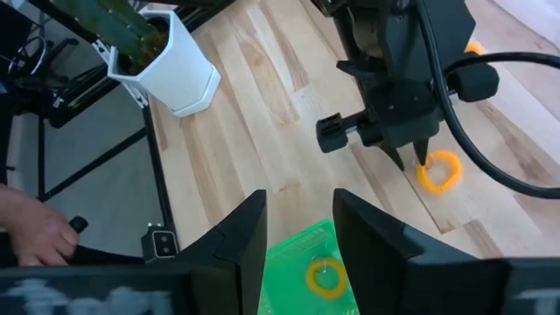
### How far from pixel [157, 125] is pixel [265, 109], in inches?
9.5

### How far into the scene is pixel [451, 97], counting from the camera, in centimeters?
28.9

